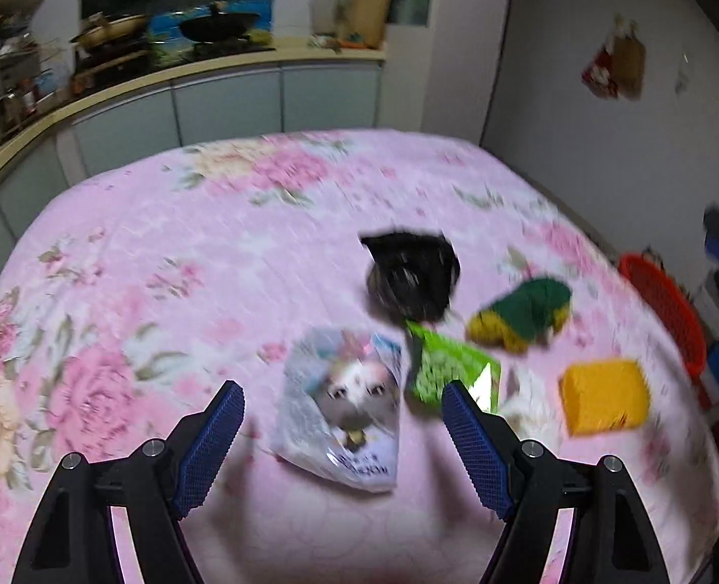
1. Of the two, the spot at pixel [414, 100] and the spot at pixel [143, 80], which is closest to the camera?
the spot at pixel [143, 80]
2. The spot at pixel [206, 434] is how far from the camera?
approximately 7.6 cm
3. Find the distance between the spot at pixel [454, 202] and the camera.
approximately 29.2 cm
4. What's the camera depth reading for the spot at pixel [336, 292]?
approximately 19.8 cm
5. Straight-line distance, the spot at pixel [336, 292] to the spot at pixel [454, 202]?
approximately 17.0 cm
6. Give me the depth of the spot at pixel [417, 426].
approximately 14.4 cm
